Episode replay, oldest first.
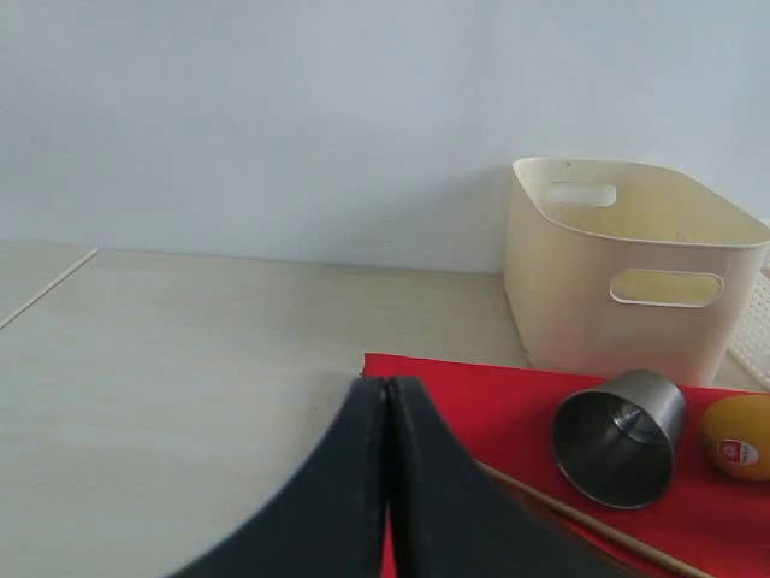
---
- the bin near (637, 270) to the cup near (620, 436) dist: 11.7 centimetres
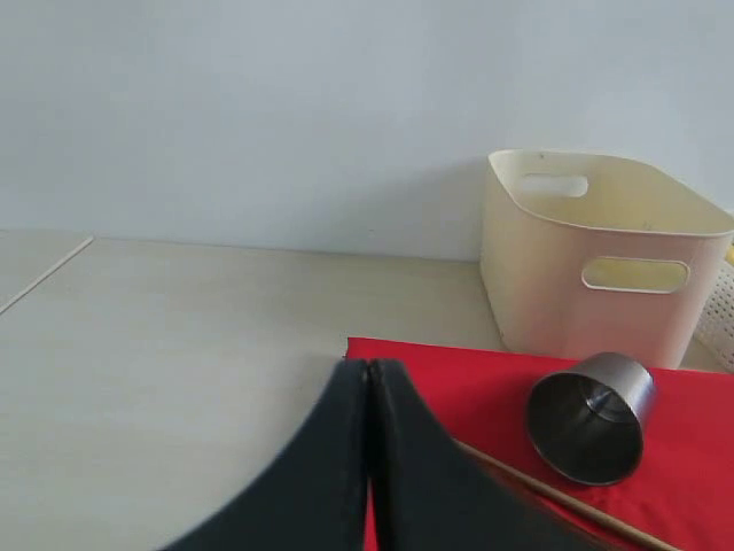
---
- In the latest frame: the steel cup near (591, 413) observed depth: 41.5 centimetres
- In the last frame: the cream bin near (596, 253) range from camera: 42.7 centimetres
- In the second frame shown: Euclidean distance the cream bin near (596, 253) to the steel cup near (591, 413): 11.8 centimetres
